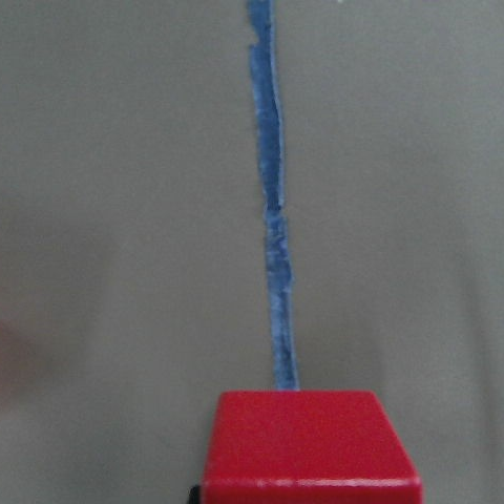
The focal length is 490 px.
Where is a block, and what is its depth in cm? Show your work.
Position in the image: (313, 446)
Edge pixels: (209, 447), (402, 447)
Span in pixels = 402 - 209 = 193 px
True span ≈ 4.7 cm
Distance = focal length × true span / span in pixels = 490 × 4.7 / 193 = 11.9 cm
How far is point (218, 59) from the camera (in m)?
0.164
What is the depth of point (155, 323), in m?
0.172
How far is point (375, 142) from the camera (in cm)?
16.5
